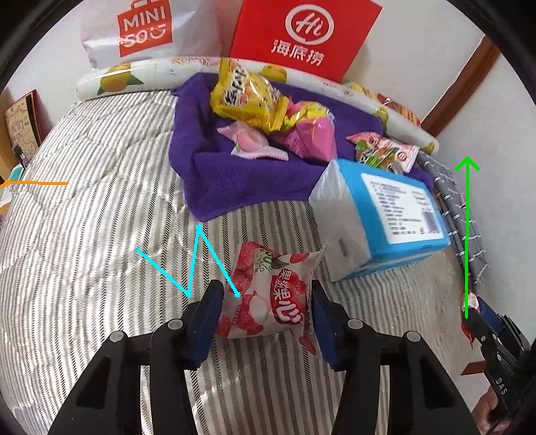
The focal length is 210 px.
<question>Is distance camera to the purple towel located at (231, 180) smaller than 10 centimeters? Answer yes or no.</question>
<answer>No</answer>
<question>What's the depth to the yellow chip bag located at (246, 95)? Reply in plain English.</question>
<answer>I'd estimate 15.8 centimeters.</answer>
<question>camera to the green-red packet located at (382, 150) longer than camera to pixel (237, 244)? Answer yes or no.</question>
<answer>Yes</answer>
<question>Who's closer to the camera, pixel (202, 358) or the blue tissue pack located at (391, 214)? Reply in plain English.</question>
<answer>Pixel (202, 358), it seems.</answer>
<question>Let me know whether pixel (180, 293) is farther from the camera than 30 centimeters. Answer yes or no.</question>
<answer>No</answer>
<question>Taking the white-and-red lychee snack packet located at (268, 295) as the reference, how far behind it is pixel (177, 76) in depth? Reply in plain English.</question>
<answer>11.4 centimeters more distance.</answer>
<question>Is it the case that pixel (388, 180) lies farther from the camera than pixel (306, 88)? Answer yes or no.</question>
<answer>No</answer>
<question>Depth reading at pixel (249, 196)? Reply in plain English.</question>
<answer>It's 17.4 centimeters away.</answer>
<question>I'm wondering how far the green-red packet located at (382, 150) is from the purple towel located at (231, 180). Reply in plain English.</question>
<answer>17.9 centimeters</answer>
